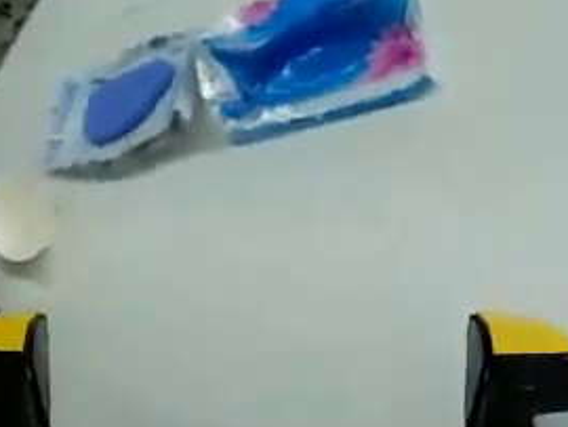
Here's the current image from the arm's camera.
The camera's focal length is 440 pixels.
distance camera to the pad packet at 114,108 (cm): 33.8
